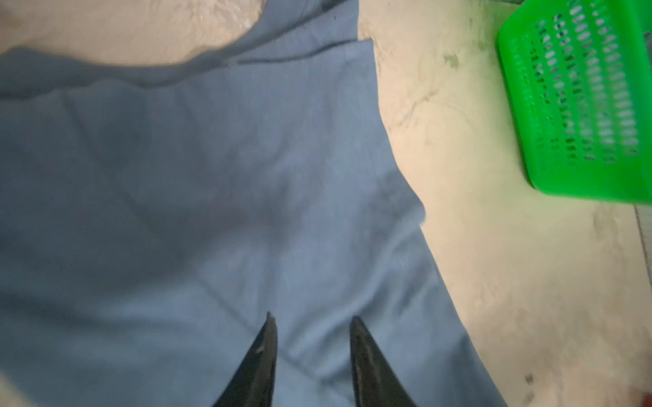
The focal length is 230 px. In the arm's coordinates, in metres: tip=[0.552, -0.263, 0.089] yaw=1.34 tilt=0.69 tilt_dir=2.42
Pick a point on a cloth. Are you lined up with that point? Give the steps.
Cloth: pixel (207, 195)
Spot straight below the gripper: (276, 291)
Gap right in the picture ≈ -0.045 m
Gap up in the picture ≈ 0.057 m
Picture right, in the arm's axes = (cos(yaw), sin(yaw)) = (cos(1.34), sin(1.34)) = (0.229, 0.973)
Picture up, in the arm's axes = (-sin(yaw), cos(yaw)) = (-0.973, 0.229)
Move = gap right × picture right + gap up × picture up = -0.045 × (0.229, 0.973) + 0.057 × (-0.973, 0.229) = (-0.066, -0.031) m
Goal = tip + move = (0.552, -0.263) + (-0.066, -0.031) = (0.486, -0.294) m
Distance to move = √((-0.066)² + (-0.031)²) = 0.073 m
Lined up (within 0.02 m)? 0.073 ≥ 0.02, so no
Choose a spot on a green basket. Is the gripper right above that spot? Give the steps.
Green basket: pixel (571, 45)
Spot straight below the gripper: (276, 291)
Gap right in the picture ≈ 0.249 m
Gap up in the picture ≈ 0.188 m
Picture right, in the arm's axes = (cos(yaw), sin(yaw)) = (cos(1.34), sin(1.34)) = (0.229, 0.973)
Picture up, in the arm's axes = (-sin(yaw), cos(yaw)) = (-0.973, 0.229)
Move = gap right × picture right + gap up × picture up = 0.249 × (0.229, 0.973) + 0.188 × (-0.973, 0.229) = (-0.126, 0.285) m
Goal = tip + move = (0.552, -0.263) + (-0.126, 0.285) = (0.426, 0.022) m
Distance to move = √((-0.126)² + 0.285²) = 0.312 m
Lined up (within 0.02 m)? 0.312 ≥ 0.02, so no
